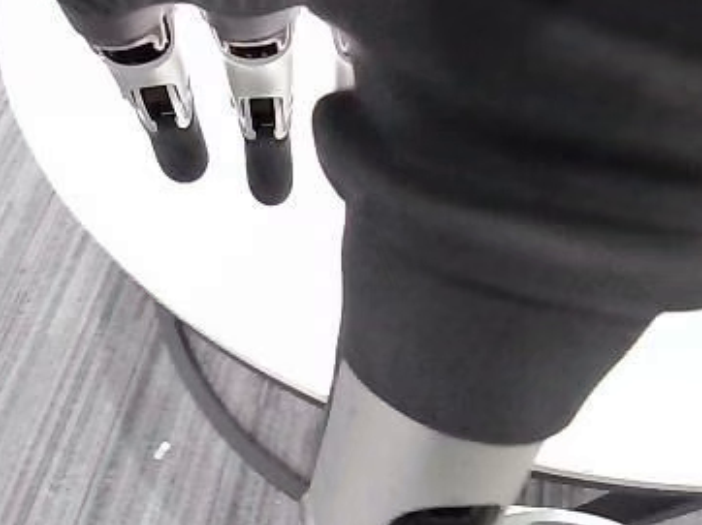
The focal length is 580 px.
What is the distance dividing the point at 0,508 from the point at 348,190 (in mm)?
642

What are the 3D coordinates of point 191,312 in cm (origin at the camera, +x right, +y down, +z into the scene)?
(-7.0, 2.2, 25.6)

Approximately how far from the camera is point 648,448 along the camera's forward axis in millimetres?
245

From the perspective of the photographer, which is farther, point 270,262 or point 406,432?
point 270,262

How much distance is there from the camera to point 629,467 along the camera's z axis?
0.791 feet

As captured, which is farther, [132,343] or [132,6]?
[132,343]

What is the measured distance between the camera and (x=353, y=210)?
0.07 metres

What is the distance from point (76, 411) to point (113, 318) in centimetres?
11.2

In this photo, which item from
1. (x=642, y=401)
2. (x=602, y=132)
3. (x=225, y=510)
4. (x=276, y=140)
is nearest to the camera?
(x=602, y=132)

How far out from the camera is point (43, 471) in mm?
569

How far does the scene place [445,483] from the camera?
0.275 feet

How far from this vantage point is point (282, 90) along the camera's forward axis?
0.525 feet

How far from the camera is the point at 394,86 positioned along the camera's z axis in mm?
64

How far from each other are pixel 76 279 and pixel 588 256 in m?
0.72

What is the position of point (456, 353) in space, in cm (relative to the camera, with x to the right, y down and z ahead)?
(1.3, 1.1, 7.2)

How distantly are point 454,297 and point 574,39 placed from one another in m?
0.03

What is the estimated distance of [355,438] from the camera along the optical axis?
8.8 centimetres

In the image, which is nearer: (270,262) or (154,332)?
(270,262)

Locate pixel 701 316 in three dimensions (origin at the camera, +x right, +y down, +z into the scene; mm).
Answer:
(165, 26, 283)

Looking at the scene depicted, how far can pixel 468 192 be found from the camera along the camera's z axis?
63 millimetres

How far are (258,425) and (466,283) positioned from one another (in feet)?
1.86

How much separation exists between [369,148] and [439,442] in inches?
1.59

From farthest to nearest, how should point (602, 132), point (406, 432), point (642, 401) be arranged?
point (642, 401), point (406, 432), point (602, 132)
